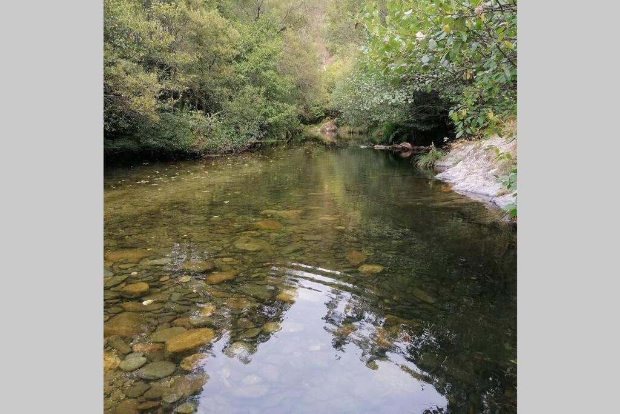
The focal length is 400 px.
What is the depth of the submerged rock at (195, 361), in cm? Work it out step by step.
Endpoints: (180, 366), (207, 356)
Actual span ~ 28.0 cm
Span in the image = sqrt((207 - 180)**2 + (366 - 356)**2) = 29 px
Distance = focal length * actual span / span in the image = 400 * 28.0 / 29 = 386.2 cm
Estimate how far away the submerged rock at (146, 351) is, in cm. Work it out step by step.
Endpoints: (132, 351), (164, 351)
Actual span ~ 31.2 cm
Span in the image = 164 - 132 = 32 px
Distance = focal length * actual span / span in the image = 400 * 31.2 / 32 = 390.0 cm
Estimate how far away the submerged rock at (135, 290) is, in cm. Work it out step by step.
Endpoints: (120, 292), (149, 287)
Actual span ~ 38.1 cm
Span in the image = sqrt((149 - 120)**2 + (292 - 287)**2) = 29 px
Distance = focal length * actual span / span in the image = 400 * 38.1 / 29 = 525.5 cm
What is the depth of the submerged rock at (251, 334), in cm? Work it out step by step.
Endpoints: (239, 337), (261, 331)
Actual span ~ 24.1 cm
Span in the image = sqrt((261 - 239)**2 + (337 - 331)**2) = 23 px
Distance = focal length * actual span / span in the image = 400 * 24.1 / 23 = 419.1 cm
